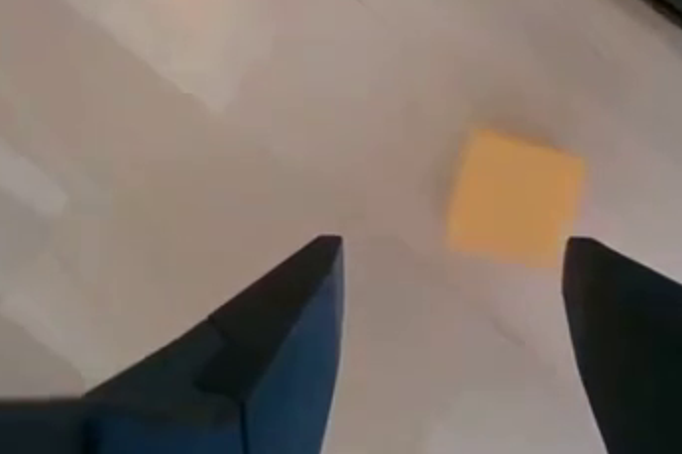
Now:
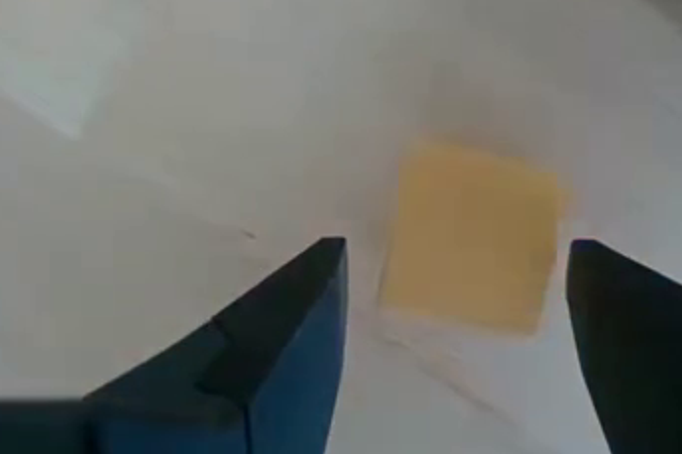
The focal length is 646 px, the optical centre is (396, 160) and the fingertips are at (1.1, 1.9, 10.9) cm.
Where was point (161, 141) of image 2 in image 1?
[283, 119]
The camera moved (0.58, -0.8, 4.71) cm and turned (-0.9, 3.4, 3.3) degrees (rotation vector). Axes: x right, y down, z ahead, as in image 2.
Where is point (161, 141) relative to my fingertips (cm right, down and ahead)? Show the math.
Match in image 1: (283, 119)
Lens distortion: small
With the camera's turn undone = (283, 119) rotated by (0.9, -3.4, -3.3) degrees = (240, 116)
Parallax in x = 240 - 161 = 79 px
Pixels from centre = 240 - 396 = -156 px
Depth = (focal length × move right - pixels from centre × move ahead) / parallax = (646 × 0.58 - (-156) × 4.71) / 79 = (374.68 - (-734.76)) / 79 = 1109.44 / 79 = 14.0 cm
Right of the camera = (x - centre x) × depth / focal length = (161 - 396) × 14.0 / 646 = -5.1 cm
Down from the camera = (y - centre y) × depth / focal length = (141 - 160) × 14.0 / 646 = -0.4 cm
From the fingertips = (right, down, depth) - fingertips = (-5.1, -0.4, 14.0) - (1.1, 1.9, 10.9) = (-6.2, -2.3, 3.1) cm
Between the fingers? no
